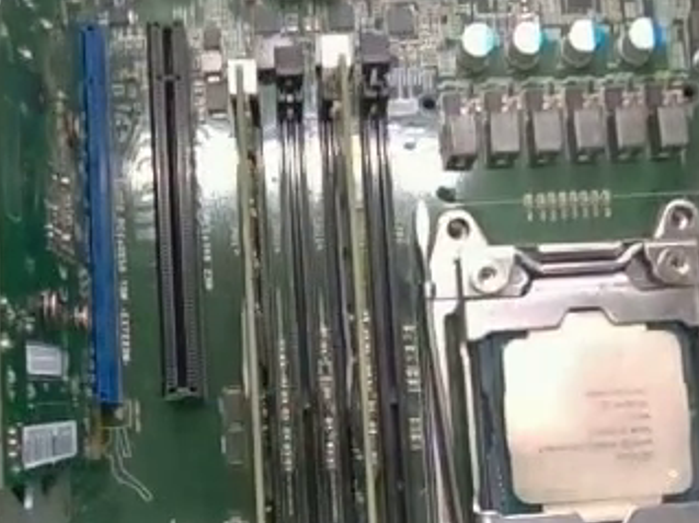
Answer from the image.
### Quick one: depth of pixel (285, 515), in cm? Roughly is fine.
20 cm

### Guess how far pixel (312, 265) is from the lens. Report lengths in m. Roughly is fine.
0.21 m

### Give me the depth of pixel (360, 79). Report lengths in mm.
208 mm

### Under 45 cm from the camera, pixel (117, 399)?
yes

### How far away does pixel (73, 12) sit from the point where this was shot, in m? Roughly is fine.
0.20 m

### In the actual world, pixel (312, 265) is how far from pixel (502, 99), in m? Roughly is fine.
0.06 m

